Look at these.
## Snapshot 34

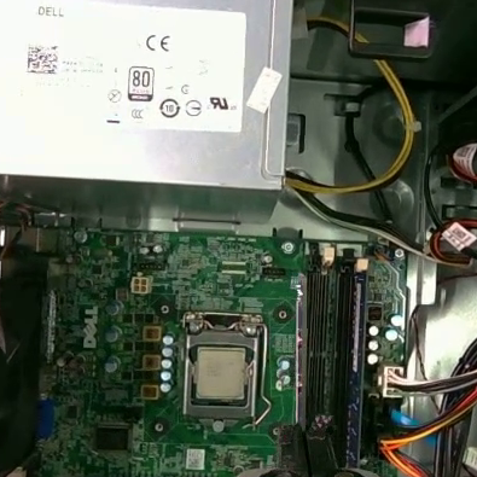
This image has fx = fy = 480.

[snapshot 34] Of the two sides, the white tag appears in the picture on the right.
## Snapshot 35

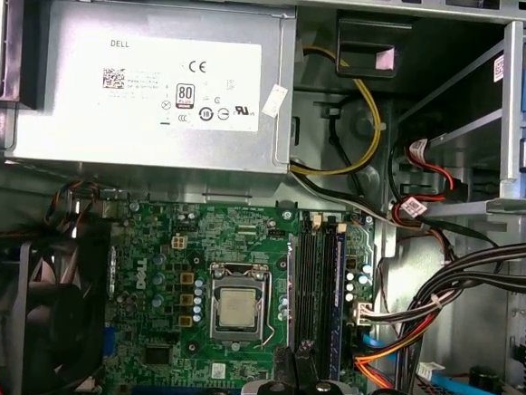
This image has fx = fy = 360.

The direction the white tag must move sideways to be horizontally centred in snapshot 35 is left.
